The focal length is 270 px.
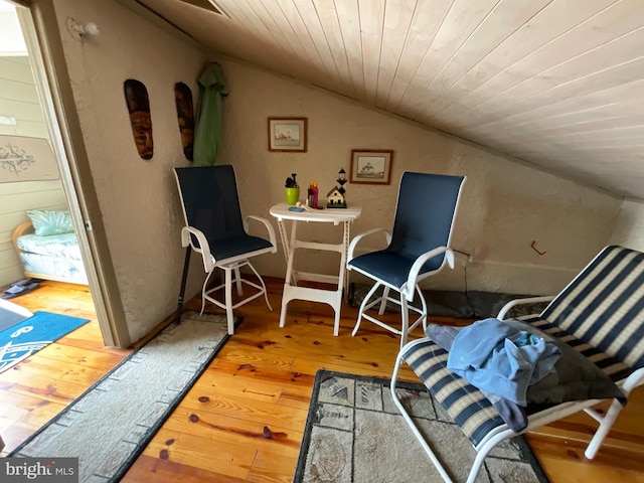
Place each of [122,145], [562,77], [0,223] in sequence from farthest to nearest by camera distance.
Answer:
1. [0,223]
2. [122,145]
3. [562,77]

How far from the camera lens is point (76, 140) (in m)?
1.41

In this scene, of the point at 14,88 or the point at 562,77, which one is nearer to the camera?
the point at 562,77

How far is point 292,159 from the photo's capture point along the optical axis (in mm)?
2475

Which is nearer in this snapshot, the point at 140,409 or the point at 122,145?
the point at 140,409

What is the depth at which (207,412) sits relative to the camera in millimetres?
1392

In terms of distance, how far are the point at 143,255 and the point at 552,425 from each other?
2575 millimetres

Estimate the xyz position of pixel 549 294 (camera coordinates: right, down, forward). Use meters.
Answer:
(2.03, 0.47, 2.44)

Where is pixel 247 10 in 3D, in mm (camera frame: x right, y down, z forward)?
(-309, -952, 1128)

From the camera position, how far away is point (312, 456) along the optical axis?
3.92 ft

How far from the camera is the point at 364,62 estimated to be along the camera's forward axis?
1.21 metres

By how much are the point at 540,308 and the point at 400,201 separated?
1479 millimetres

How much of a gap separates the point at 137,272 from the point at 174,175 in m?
0.76

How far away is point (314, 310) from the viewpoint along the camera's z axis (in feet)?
7.52

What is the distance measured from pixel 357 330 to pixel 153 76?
88.5 inches

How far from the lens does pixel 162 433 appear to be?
128 centimetres

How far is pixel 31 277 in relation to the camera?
105 inches

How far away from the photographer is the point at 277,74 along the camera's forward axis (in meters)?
2.29

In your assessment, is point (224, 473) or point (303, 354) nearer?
point (224, 473)

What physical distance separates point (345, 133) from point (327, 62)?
910 millimetres

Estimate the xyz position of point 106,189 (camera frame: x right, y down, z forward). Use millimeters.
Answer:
(-1239, -297, 1571)

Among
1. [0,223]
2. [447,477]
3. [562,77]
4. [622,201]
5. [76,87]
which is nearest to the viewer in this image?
[562,77]

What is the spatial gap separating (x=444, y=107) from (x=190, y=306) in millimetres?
2333
